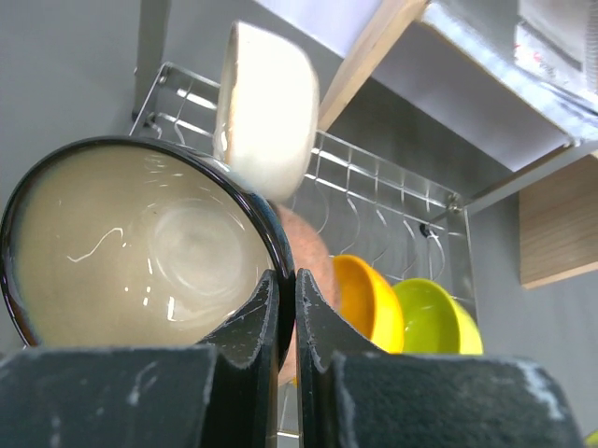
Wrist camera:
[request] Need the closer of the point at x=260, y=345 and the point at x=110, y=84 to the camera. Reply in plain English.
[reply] Of the point at x=260, y=345 and the point at x=110, y=84, the one in front from the camera's view is the point at x=260, y=345.
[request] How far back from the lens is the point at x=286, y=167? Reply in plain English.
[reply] Relative to the camera, the point at x=286, y=167 sits at a depth of 25.1 cm.
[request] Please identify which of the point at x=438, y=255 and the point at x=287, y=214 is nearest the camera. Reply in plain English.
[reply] Comparing the point at x=438, y=255 with the point at x=287, y=214, the nearer to the camera is the point at x=287, y=214.
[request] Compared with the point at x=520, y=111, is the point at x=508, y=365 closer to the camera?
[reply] Yes.
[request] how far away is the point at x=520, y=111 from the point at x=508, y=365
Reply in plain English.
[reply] The real-world distance between the point at x=508, y=365 and the point at x=520, y=111 is approximately 67.1 cm.
